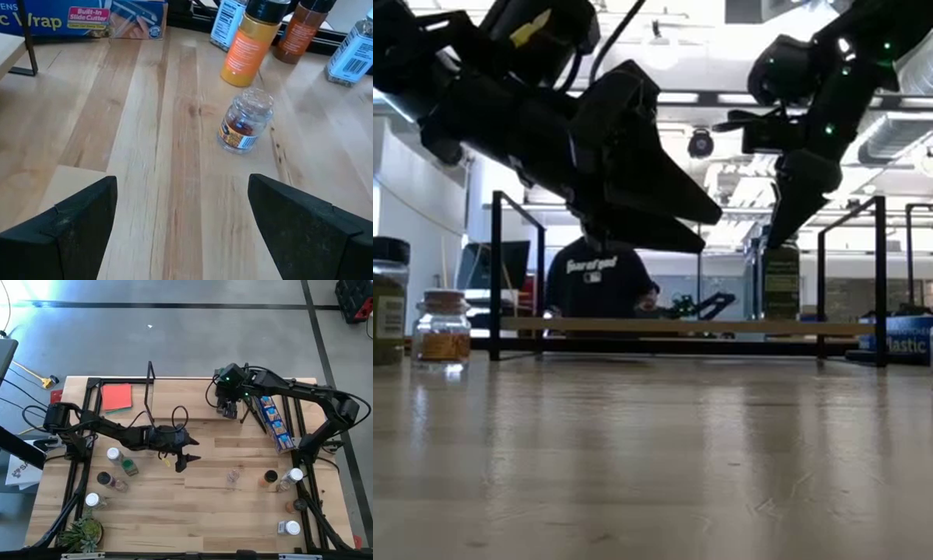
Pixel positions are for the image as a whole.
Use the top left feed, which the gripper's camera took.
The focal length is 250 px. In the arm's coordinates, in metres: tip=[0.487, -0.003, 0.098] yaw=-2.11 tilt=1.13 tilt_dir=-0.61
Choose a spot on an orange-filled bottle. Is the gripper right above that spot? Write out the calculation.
Orange-filled bottle: at (253, 46)
Spot straight below the gripper: (152, 266)
Offset right in the image ≈ 0.115 m
Offset up in the image ≈ 0.237 m
Image right, in the arm's axes = (cos(yaw), sin(yaw)) = (cos(-2.11), sin(-2.11)) = (-0.513, -0.858)
Image up, in the arm's axes = (-sin(yaw), cos(yaw)) = (0.858, -0.513)
Move = offset right × image right + offset up × image up = 0.115 × (-0.513, -0.858) + 0.237 × (0.858, -0.513) = (0.144, -0.220) m
Target = tip + move = (0.487, -0.003) + (0.144, -0.220) = (0.631, -0.223) m
Length of the move = √(0.144² + (-0.220)²) = 0.263 m
Lined up (within 0.02 m)? 0.263 ≥ 0.02, so no
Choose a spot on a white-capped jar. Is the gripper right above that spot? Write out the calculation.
White-capped jar: at (362, 46)
Spot straight below the gripper: (152, 266)
Offset right in the image ≈ 0.283 m
Offset up in the image ≈ 0.274 m
Image right, in the arm's axes = (cos(yaw), sin(yaw)) = (cos(-2.11), sin(-2.11)) = (-0.513, -0.858)
Image up, in the arm's axes = (-sin(yaw), cos(yaw)) = (0.858, -0.513)
Move = offset right × image right + offset up × image up = 0.283 × (-0.513, -0.858) + 0.274 × (0.858, -0.513) = (0.090, -0.383) m
Target = tip + move = (0.487, -0.003) + (0.090, -0.383) = (0.577, -0.386) m
Length of the move = √(0.090² + (-0.383)²) = 0.393 m
Lined up (within 0.02 m)? 0.393 ≥ 0.02, so no
